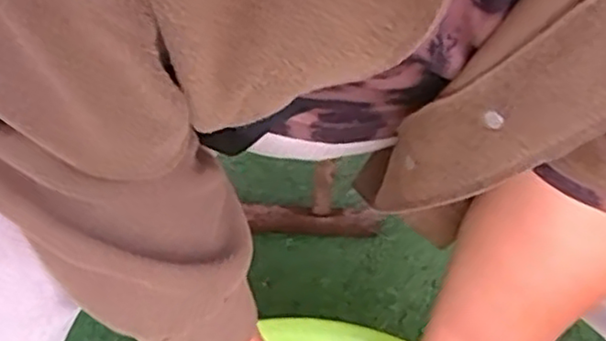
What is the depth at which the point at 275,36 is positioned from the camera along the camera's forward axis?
0.241 metres

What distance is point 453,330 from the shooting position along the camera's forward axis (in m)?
0.465

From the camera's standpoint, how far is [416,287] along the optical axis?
0.839 meters

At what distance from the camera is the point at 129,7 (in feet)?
0.659

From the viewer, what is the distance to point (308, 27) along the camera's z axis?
235 millimetres

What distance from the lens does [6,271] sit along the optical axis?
13.25 inches

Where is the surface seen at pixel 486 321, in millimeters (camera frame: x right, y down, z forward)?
(108, 93, 437)

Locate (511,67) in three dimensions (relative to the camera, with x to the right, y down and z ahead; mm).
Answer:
(72, -36, 265)

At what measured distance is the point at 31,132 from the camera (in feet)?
0.755

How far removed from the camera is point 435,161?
1.127 ft

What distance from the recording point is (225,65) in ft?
0.856

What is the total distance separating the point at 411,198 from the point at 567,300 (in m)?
0.113

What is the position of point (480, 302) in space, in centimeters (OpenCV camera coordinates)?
(10.5, 8.1, 43.7)
